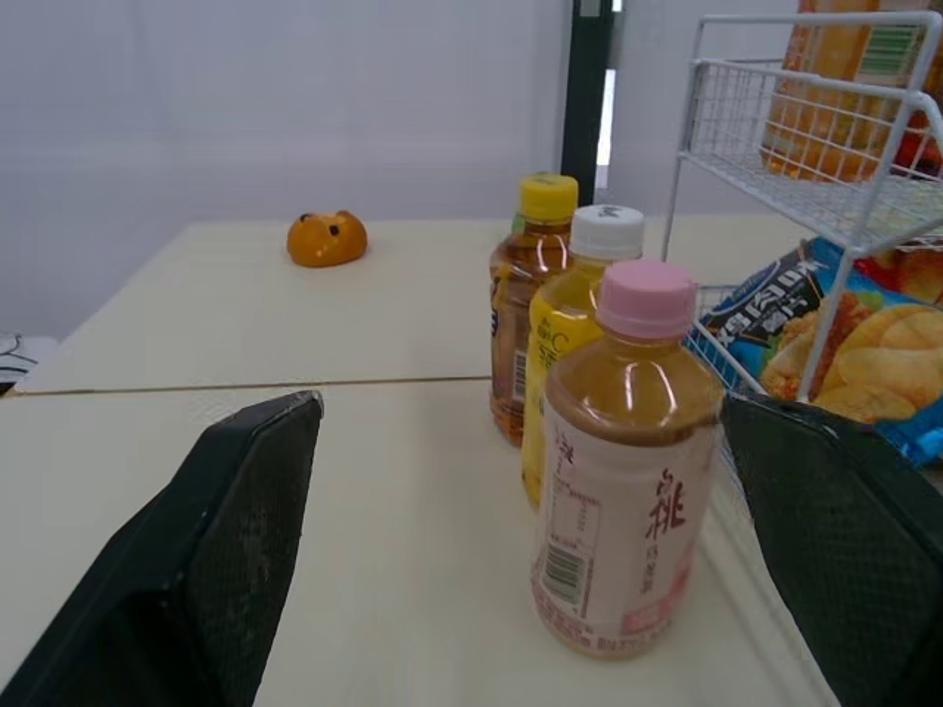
the pink-capped bottle width estimate (millimeters) = 58
distance camera to the pink-capped bottle (millimeters) = 196
